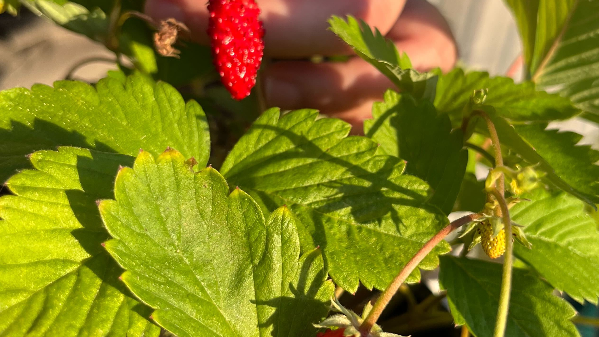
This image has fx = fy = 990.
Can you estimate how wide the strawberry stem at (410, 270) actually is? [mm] approx. 2 mm
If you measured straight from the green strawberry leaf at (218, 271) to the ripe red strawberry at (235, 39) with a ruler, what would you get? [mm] approx. 57 mm
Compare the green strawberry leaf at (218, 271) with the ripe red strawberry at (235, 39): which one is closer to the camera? the green strawberry leaf
